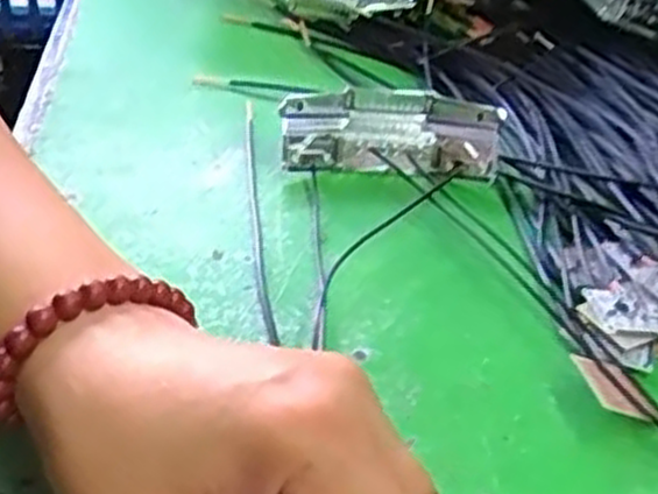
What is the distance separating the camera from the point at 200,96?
0.479 metres

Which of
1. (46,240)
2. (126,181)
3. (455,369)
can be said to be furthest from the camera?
(126,181)

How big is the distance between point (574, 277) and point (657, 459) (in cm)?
8.8

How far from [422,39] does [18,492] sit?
337 mm

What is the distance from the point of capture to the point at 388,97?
43.1 cm

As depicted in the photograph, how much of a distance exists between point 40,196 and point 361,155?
0.593ft

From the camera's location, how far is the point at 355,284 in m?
0.358

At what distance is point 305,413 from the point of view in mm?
213

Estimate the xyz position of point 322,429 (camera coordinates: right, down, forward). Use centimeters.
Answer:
(-0.2, 4.2, 21.3)

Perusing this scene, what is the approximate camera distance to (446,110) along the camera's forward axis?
42.9 centimetres

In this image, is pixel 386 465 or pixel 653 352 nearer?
pixel 386 465

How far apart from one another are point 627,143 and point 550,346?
163 millimetres

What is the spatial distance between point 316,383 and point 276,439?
18 millimetres

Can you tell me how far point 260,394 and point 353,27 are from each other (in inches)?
14.41

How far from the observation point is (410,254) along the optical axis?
1.249 ft

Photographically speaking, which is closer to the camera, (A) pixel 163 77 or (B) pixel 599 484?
(B) pixel 599 484

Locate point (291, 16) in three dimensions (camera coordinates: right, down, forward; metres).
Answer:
(-0.022, -0.137, 0.553)

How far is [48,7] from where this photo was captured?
1033mm

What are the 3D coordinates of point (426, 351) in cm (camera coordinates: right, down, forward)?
(3.5, 3.8, 33.6)

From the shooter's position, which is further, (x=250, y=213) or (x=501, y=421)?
(x=250, y=213)

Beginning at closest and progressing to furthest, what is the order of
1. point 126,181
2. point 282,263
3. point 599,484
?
point 599,484, point 282,263, point 126,181

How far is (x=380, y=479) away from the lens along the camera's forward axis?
21.9 cm

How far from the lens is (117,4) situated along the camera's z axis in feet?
1.913
